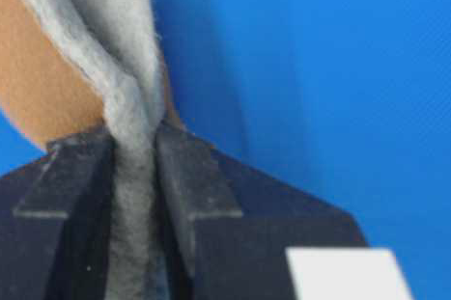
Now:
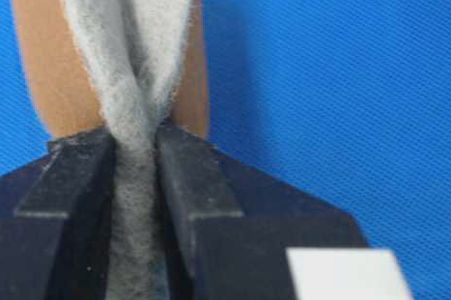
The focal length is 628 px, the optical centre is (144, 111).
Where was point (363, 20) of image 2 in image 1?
out of view
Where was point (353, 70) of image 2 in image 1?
out of view
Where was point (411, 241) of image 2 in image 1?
out of view
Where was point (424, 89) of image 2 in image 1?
out of view
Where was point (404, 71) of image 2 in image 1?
out of view
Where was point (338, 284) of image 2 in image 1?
on the gripper
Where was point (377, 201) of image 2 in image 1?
out of view
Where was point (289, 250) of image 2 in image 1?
on the gripper
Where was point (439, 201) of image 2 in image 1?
out of view
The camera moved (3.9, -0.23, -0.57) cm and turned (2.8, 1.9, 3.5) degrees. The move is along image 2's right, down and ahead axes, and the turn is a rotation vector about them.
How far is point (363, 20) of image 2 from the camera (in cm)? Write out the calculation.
Same point in image 1: out of view, so can't triangulate
Estimated depth ~ 20.5 cm
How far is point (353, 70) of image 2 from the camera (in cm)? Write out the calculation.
Same point in image 1: out of view, so can't triangulate
Estimated depth ~ 20.2 cm
